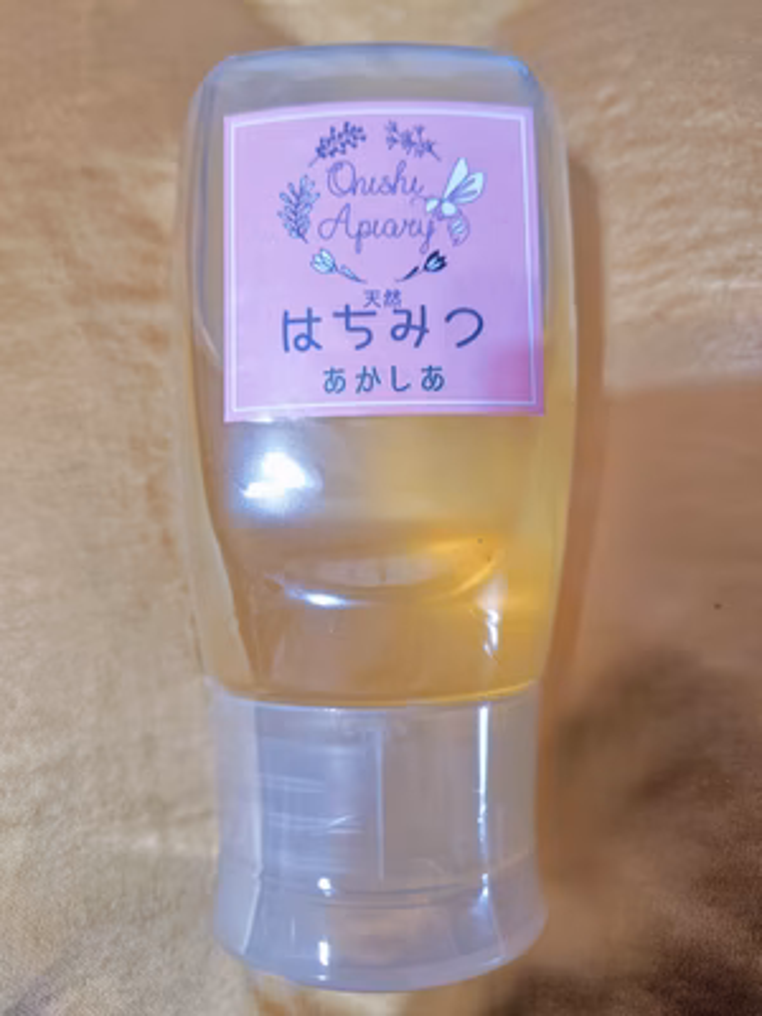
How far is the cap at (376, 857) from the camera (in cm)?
12.8
